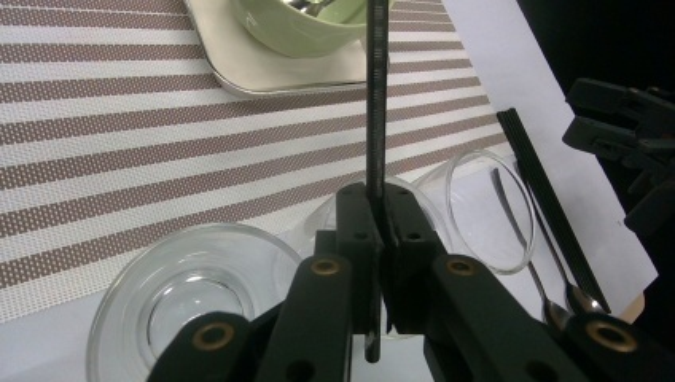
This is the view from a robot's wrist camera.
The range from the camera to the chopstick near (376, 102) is 0.093 m.
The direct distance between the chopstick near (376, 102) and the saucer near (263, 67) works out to 0.181 m.
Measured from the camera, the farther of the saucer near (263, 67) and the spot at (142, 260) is the saucer near (263, 67).
